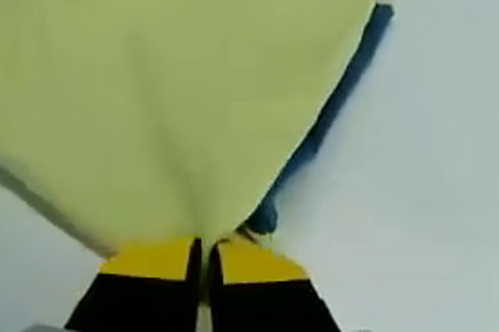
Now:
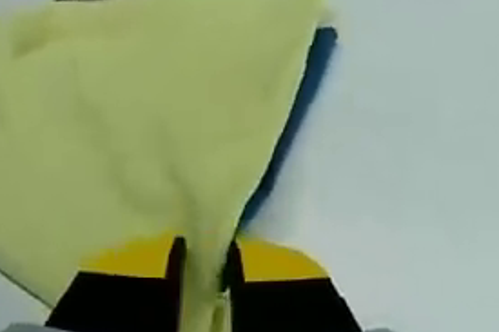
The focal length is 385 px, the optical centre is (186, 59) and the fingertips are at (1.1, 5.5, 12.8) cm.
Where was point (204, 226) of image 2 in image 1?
[243, 181]
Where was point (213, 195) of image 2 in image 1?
[254, 150]
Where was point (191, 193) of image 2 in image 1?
[232, 146]
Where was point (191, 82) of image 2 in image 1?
[248, 42]
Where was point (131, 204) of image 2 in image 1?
[169, 154]
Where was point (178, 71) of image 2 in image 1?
[236, 31]
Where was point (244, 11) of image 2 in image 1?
out of view
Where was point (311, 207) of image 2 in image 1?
[349, 176]
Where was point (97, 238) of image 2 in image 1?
[131, 187]
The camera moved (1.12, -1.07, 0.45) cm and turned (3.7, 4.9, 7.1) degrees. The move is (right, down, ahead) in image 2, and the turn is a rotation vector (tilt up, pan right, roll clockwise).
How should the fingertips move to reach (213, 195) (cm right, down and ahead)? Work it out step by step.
Match in image 1: (254, 150)
Lens distortion: too large to triangulate
Depth by eye ≈ 14.2 cm
Right of the camera ≈ 1.0 cm
Down from the camera ≈ 5.2 cm
From the fingertips = (right, down, depth) - fingertips = (1.0, 5.2, 14.2) - (1.1, 5.5, 12.8) = (-0.1, -0.3, 1.4) cm
If I closed now, would that point be between the fingertips? maybe
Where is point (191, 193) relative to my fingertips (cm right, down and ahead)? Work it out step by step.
Match in image 1: (232, 146)
Lens distortion: too large to triangulate
Depth by eye ≈ 14.6 cm
Right of the camera ≈ 0.2 cm
Down from the camera ≈ 5.3 cm
From the fingertips = (right, down, depth) - fingertips = (0.2, 5.3, 14.6) - (1.1, 5.5, 12.8) = (-0.9, -0.2, 1.8) cm
If I closed now, would that point be between the fingertips? no
